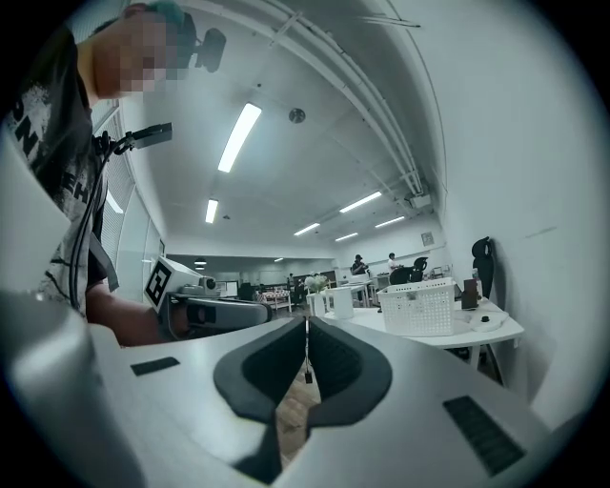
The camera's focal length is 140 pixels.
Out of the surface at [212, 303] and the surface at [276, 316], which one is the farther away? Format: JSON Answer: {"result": "surface at [276, 316]"}
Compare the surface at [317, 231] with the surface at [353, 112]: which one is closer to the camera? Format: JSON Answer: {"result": "surface at [353, 112]"}
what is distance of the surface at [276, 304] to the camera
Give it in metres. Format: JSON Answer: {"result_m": 5.24}
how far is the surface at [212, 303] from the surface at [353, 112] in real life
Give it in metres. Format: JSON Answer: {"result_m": 3.19}
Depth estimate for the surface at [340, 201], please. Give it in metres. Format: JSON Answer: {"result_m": 5.13}
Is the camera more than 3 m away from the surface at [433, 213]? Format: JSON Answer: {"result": true}
